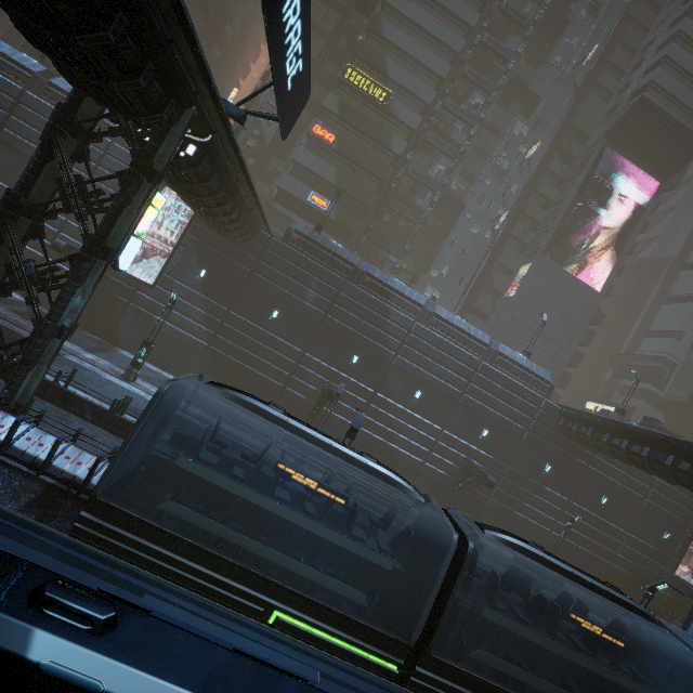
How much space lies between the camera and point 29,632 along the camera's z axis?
1.96m

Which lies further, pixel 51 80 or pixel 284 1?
pixel 51 80

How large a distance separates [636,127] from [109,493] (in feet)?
177

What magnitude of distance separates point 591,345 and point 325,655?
2828 inches

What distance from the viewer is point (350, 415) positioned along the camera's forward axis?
83.5ft

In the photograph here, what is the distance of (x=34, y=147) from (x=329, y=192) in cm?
2226

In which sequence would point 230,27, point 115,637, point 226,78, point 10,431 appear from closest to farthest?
point 115,637
point 10,431
point 230,27
point 226,78

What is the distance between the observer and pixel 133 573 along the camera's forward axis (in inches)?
292

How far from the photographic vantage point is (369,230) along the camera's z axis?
118 feet

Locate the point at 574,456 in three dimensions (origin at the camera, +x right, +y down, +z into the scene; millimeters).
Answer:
(18203, 8777, 27672)

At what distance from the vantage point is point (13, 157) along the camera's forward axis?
74.4ft

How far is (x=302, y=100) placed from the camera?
12.3m

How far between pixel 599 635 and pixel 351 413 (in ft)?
58.7

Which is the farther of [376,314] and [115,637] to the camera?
[376,314]

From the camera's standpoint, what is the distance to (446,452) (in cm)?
2633

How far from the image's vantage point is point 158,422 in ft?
28.4

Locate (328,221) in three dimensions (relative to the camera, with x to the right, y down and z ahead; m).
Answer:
(-1.78, -12.47, 34.56)

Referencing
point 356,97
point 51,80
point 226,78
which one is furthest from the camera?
point 226,78

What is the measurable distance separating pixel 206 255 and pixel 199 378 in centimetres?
862

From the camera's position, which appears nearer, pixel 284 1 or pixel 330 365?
pixel 284 1

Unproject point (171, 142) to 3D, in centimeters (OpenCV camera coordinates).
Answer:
(-586, -684, 1162)

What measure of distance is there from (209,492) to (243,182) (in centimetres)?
1404

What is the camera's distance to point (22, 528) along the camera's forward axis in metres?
9.12
